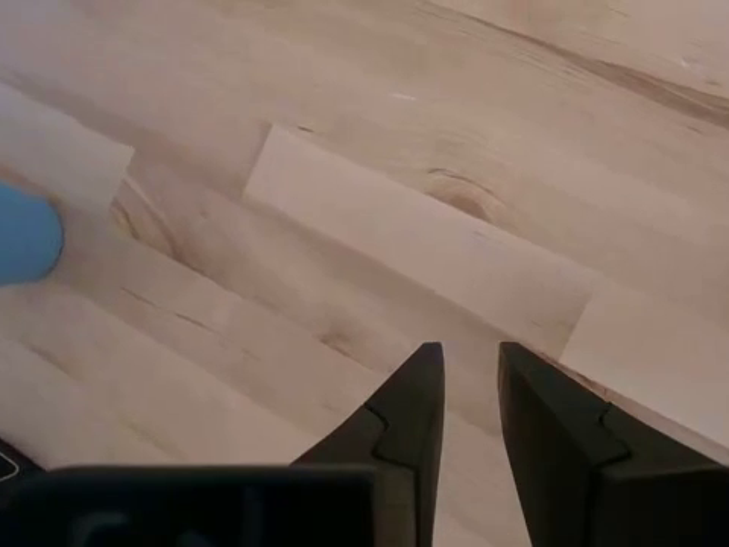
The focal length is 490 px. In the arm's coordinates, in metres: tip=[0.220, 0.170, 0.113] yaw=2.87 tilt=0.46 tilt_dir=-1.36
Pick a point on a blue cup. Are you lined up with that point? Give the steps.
Blue cup: at (3, 221)
Spot straight below the gripper: (513, 327)
Error right in the image ~ -0.269 m
Error up in the image ~ 0.054 m
Image right, in the arm's axes = (cos(yaw), sin(yaw)) = (cos(2.87), sin(2.87)) = (-0.963, 0.268)
Image up, in the arm's axes = (-sin(yaw), cos(yaw)) = (-0.268, -0.963)
Move = error right * image right + error up * image up = -0.269 * (-0.963, 0.268) + 0.054 * (-0.268, -0.963) = (0.245, -0.124) m
Target = tip + move = (0.220, 0.170) + (0.245, -0.124) = (0.465, 0.046) m
Length of the move = sqrt(0.245**2 + (-0.124)**2) = 0.275 m
Lined up (within 0.02 m)? 0.275 >= 0.02, so no
